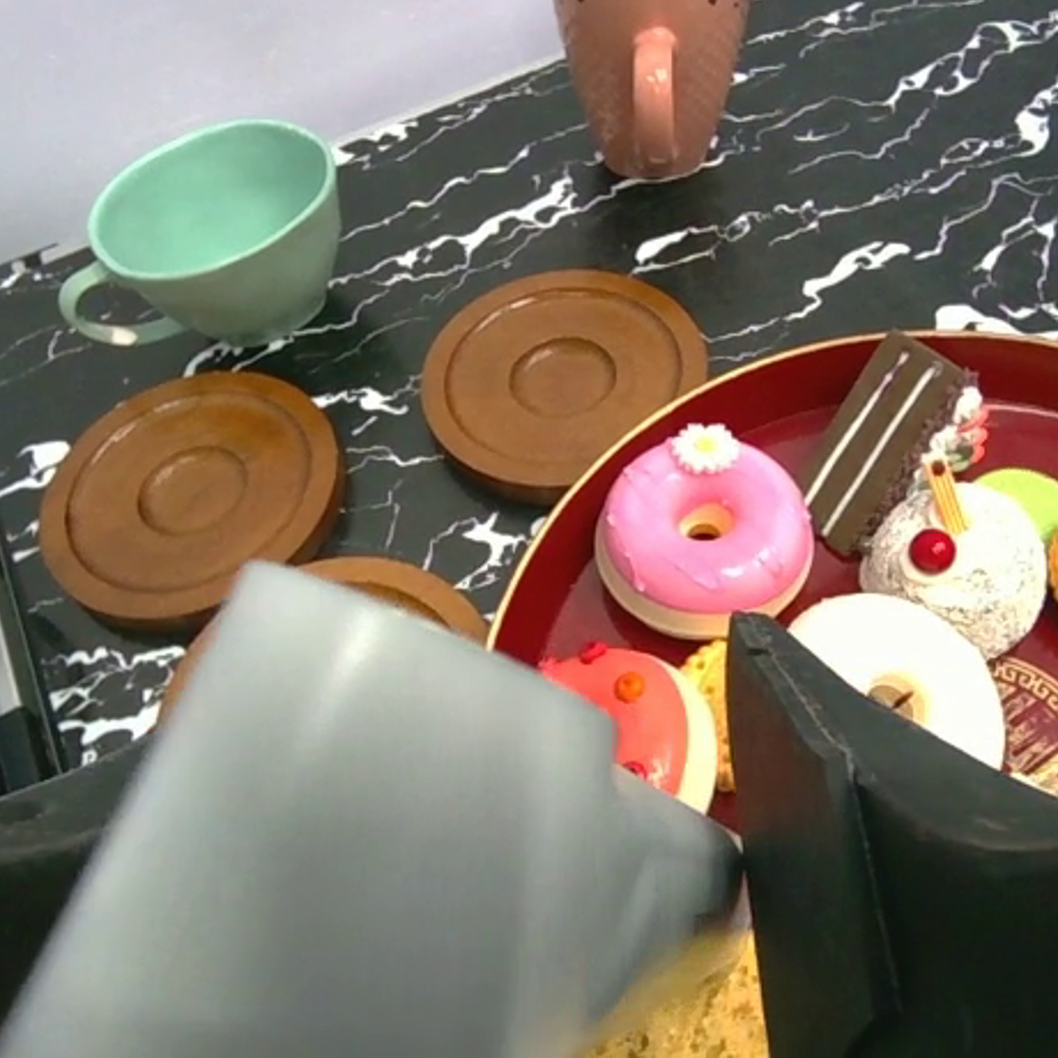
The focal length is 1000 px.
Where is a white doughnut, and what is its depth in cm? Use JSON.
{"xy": [882, 638], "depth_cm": 27.9}
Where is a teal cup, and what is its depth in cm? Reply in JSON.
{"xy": [217, 224], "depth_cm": 41.3}
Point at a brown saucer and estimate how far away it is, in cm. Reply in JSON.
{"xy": [569, 350], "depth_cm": 39.0}
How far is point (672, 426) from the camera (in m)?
0.347
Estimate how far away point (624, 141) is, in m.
0.433
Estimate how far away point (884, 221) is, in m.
0.430
